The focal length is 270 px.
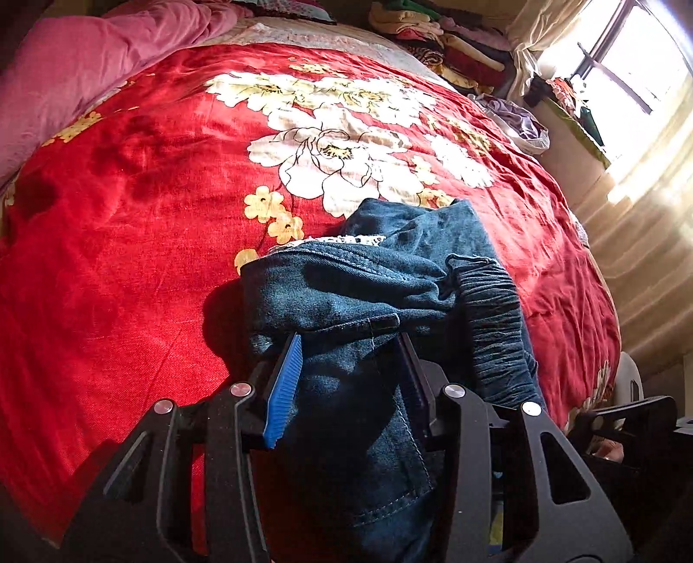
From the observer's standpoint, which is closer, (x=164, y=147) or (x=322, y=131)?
(x=164, y=147)

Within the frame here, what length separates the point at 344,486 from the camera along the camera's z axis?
0.268 ft

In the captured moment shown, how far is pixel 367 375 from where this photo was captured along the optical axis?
0.347ft

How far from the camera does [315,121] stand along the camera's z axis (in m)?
0.238

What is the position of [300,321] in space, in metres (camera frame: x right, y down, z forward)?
(-0.019, 0.019, 0.109)

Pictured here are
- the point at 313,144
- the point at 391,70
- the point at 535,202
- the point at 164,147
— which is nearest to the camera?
the point at 164,147

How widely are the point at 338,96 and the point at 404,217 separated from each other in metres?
0.227

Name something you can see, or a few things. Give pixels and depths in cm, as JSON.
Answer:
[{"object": "red floral bedspread", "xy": [129, 217], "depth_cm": 13.6}]

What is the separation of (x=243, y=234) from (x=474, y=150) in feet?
1.219

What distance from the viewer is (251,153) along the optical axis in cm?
18.9

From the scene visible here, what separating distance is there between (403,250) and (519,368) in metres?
0.095

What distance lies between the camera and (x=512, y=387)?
0.100 metres

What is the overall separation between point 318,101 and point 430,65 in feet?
4.826

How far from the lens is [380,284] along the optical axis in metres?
0.119

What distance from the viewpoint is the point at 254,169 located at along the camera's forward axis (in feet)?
0.596

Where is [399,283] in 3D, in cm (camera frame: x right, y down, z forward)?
(2.4, 0.3, 12.1)

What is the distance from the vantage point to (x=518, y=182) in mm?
330

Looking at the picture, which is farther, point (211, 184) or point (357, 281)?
point (211, 184)
